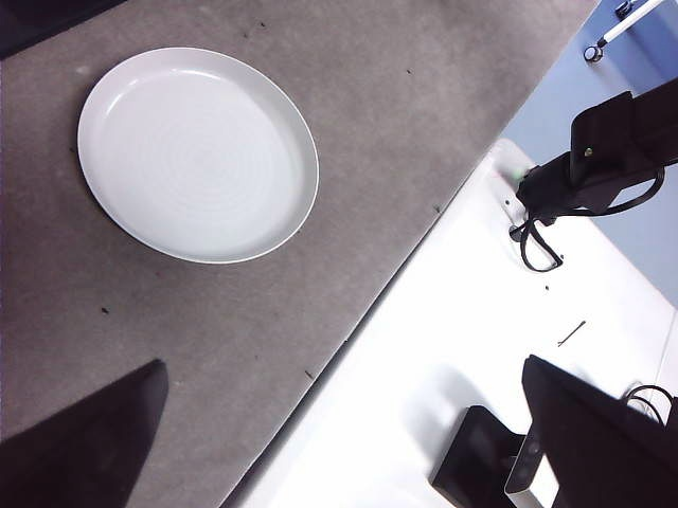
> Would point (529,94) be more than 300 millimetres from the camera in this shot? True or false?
True.
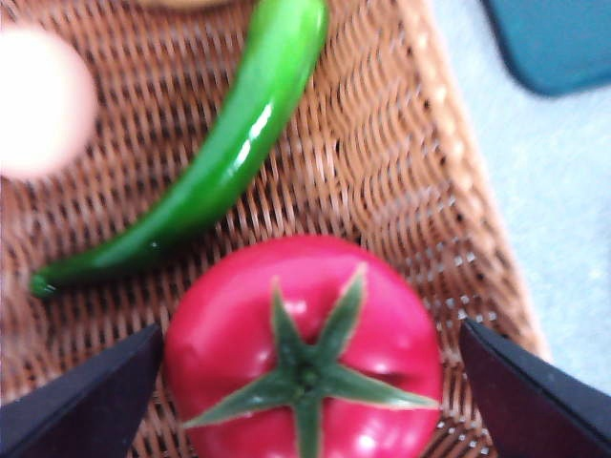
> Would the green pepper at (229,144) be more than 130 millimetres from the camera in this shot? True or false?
True.
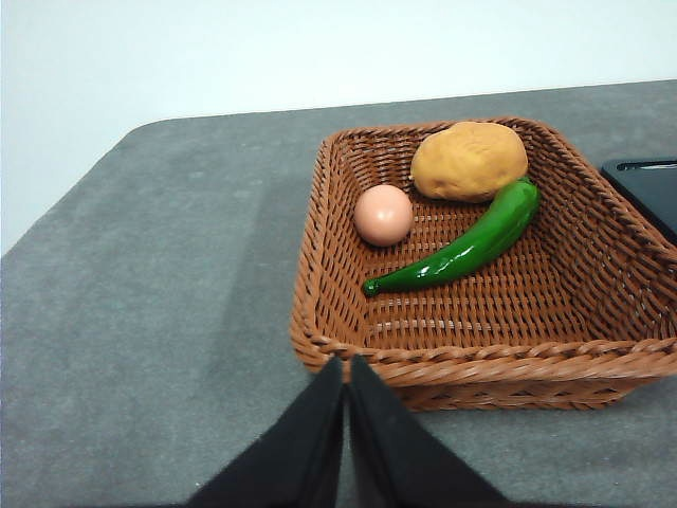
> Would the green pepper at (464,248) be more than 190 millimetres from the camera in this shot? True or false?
True.
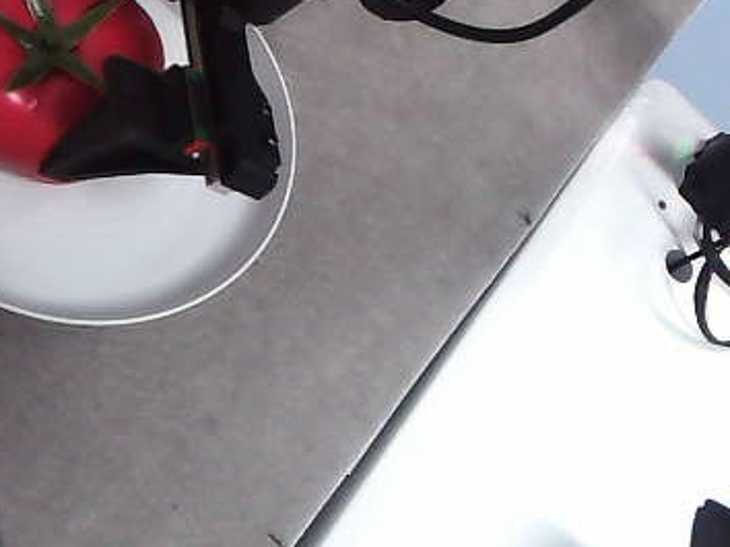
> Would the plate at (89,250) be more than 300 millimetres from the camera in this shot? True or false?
True.
